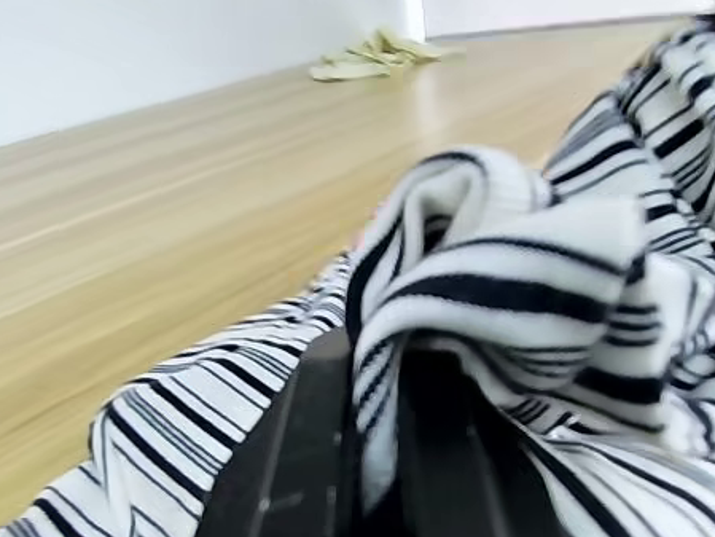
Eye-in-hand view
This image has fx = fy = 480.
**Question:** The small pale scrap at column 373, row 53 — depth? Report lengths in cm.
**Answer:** 78.9

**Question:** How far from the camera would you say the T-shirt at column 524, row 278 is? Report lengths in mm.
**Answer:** 58

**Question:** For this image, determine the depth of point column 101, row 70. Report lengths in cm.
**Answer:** 68.0

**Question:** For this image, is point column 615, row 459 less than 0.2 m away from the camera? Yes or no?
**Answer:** yes

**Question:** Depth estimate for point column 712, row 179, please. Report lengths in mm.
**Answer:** 149

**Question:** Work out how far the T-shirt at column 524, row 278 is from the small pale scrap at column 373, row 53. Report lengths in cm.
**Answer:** 81.1

